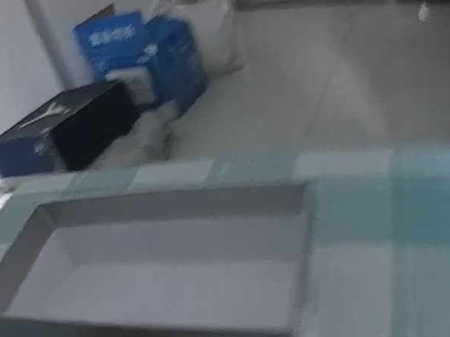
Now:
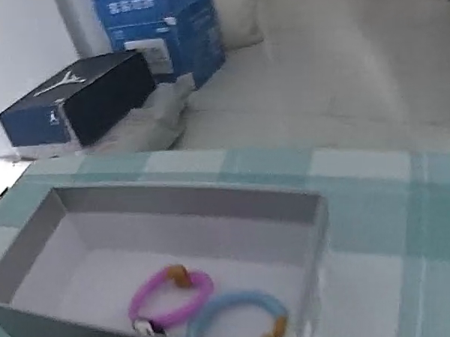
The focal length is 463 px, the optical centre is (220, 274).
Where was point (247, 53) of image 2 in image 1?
[228, 80]
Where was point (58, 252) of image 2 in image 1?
[52, 260]
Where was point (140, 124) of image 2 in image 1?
[125, 152]
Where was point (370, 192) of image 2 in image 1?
[354, 189]
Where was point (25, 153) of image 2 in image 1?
[12, 184]
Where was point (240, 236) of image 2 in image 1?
[230, 233]
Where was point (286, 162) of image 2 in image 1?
[272, 167]
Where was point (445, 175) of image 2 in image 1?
[427, 168]
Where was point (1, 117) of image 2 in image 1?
out of view
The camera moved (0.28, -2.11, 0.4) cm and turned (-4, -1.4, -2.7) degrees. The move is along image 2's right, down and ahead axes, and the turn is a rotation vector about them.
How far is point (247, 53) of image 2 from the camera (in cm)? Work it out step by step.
Same point in image 1: (228, 80)
Lens distortion: too large to triangulate
Estimated depth ≈ 149.0 cm
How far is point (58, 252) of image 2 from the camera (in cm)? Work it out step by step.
Same point in image 1: (52, 260)
Lens distortion: too large to triangulate
Estimated depth ≈ 30.2 cm
